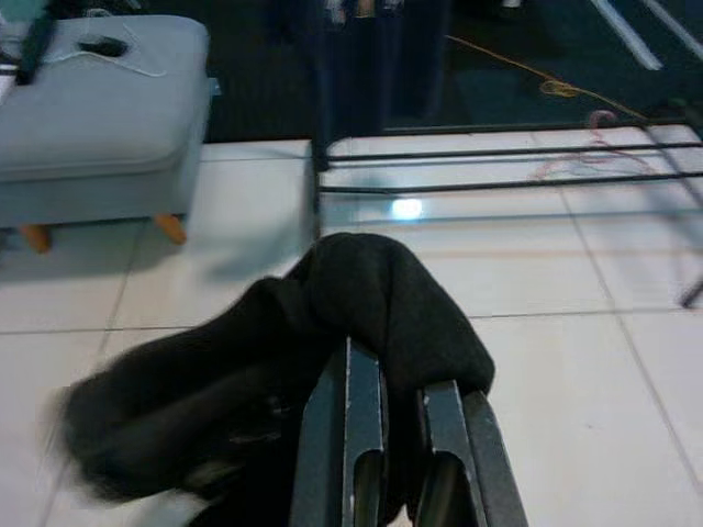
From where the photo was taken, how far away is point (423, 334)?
0.084 metres

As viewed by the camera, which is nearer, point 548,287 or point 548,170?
point 548,287

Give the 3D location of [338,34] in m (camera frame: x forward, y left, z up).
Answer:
(0.627, 0.022, 0.319)

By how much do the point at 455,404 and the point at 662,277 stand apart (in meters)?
1.104

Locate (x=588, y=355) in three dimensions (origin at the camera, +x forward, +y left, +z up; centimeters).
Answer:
(86.3, -44.9, -17.8)

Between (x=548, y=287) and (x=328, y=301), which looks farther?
(x=548, y=287)

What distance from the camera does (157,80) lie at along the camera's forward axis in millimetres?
871

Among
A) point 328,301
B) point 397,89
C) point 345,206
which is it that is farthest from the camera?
point 345,206

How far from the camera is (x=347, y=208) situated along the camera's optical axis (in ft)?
3.581

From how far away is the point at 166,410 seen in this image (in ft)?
0.402

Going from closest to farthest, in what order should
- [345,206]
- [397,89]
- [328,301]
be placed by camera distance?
[328,301]
[397,89]
[345,206]

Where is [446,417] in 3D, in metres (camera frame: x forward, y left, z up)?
(0.072, -0.015, -0.025)

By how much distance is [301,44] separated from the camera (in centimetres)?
59.6

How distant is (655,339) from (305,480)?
3.352ft

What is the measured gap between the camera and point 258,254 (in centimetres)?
101.2

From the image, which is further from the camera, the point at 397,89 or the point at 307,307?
the point at 397,89

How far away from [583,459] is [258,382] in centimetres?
81.4

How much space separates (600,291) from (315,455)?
1.025 metres

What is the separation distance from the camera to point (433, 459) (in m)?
0.068

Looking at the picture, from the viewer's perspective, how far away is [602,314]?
91.5 cm

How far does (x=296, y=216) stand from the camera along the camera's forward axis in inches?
42.59

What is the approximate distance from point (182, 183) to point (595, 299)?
0.873 m
